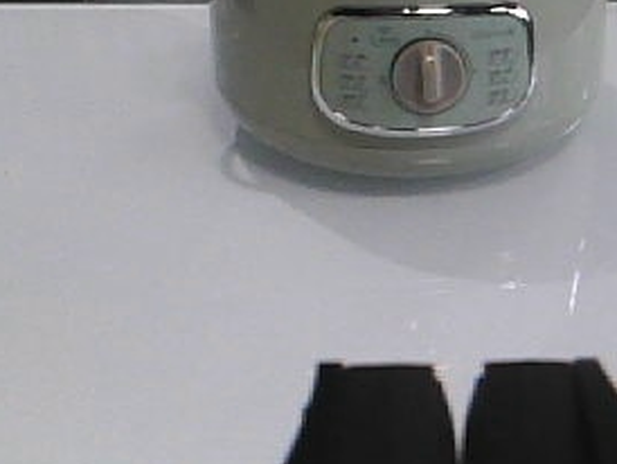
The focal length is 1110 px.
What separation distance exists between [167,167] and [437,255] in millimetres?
184

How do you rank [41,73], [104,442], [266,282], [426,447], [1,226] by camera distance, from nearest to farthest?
[426,447], [104,442], [266,282], [1,226], [41,73]

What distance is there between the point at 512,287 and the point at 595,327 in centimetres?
5.0

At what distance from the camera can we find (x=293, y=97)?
60.6 centimetres

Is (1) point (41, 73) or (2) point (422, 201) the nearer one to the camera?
(2) point (422, 201)

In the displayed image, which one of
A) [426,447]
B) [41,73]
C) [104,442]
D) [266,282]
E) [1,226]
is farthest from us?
[41,73]

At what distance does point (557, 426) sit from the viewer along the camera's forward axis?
108 millimetres

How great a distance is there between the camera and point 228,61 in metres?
0.64

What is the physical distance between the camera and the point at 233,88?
0.65m

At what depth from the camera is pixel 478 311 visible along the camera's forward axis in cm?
54.4

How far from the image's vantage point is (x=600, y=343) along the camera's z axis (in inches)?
20.32

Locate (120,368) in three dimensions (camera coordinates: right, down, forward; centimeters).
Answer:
(-8.4, 6.1, 52.7)

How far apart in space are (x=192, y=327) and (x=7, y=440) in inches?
3.82

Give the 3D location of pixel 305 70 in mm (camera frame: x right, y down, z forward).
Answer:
(-2, -86, 593)

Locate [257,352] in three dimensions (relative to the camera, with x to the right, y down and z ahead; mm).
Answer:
(-23, 56, 530)

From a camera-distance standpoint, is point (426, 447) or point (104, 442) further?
point (104, 442)

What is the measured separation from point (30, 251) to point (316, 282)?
155 mm

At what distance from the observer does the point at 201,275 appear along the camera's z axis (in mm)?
584

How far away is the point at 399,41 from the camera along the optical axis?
1.852 ft

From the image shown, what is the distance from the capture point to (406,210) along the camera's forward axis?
2.048 ft

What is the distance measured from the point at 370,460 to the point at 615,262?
1.618ft

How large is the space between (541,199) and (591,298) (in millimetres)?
95
